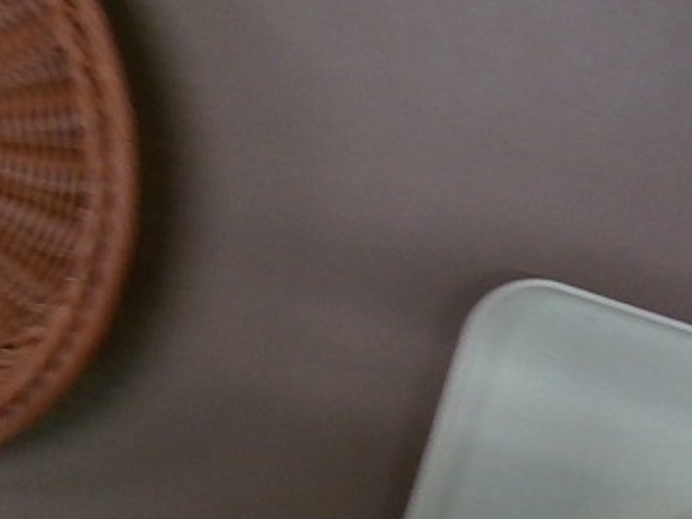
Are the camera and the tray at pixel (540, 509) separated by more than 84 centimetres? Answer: No
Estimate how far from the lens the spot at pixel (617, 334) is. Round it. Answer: Approximately 36 centimetres.
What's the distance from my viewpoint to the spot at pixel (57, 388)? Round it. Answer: Depth: 37 centimetres.
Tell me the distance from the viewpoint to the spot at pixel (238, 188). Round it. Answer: Somewhere near 40 centimetres.
